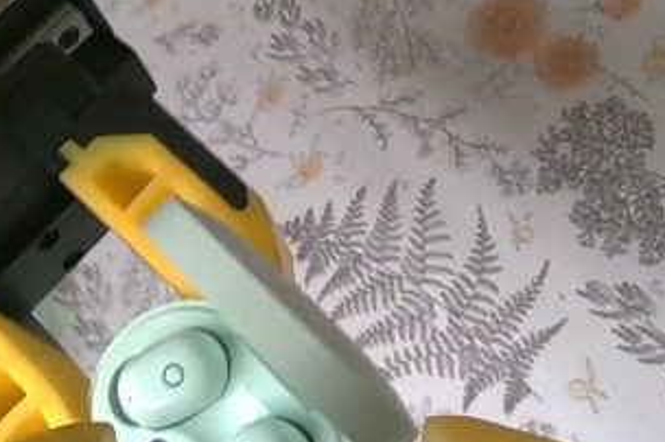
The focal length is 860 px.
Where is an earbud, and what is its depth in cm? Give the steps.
Pixel: (173, 379)
Endpoints: (121, 406), (227, 353)
Span in pixels = √((227 − 121)² + (406 − 353)²) = 119 px
True span ≈ 2.2 cm
Depth = focal length × true span ÷ span in pixels = 860 × 2.2 ÷ 119 = 15.9 cm
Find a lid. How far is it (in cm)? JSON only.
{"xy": [257, 298], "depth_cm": 12.6}
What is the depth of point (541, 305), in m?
0.39
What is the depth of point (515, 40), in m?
0.44
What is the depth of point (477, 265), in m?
0.41
